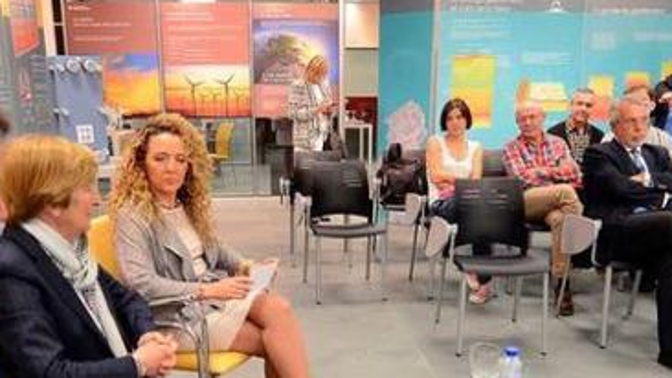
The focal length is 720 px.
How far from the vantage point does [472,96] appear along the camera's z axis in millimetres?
7447

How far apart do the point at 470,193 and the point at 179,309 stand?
6.87 feet

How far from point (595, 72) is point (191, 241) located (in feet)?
19.7

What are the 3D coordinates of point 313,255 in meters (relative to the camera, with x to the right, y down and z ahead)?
(-0.19, 0.56, 5.82)

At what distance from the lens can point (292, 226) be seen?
564cm

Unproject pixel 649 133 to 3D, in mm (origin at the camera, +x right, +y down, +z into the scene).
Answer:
(1926, -322, 4565)

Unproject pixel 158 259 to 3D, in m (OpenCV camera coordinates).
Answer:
(-0.62, 0.25, 2.51)

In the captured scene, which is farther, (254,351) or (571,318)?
(571,318)

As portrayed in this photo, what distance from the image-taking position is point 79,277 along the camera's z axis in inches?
72.6

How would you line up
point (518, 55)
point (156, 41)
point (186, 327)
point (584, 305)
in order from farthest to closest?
1. point (156, 41)
2. point (518, 55)
3. point (584, 305)
4. point (186, 327)

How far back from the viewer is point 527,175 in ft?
15.7

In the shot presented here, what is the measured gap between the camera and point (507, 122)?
7.53 m

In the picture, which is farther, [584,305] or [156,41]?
[156,41]

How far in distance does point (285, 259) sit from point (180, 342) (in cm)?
329

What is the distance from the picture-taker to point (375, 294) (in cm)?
480

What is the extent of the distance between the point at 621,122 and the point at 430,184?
127cm

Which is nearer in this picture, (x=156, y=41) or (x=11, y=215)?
(x=11, y=215)

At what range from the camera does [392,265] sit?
560 cm

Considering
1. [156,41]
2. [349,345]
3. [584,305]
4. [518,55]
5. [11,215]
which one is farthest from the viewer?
[156,41]

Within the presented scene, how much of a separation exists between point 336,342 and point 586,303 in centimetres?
182

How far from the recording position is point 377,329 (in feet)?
13.5

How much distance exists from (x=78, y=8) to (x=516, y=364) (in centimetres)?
820

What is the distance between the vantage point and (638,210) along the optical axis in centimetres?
414
